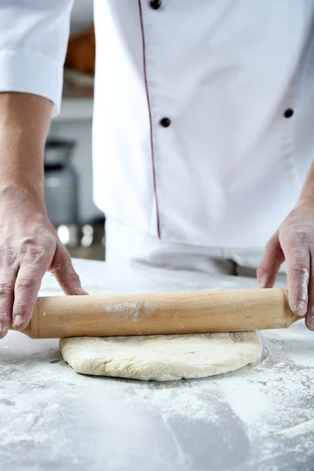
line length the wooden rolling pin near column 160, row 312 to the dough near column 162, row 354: 0.054 m
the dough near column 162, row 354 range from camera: 0.993 m
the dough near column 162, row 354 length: 0.199 m
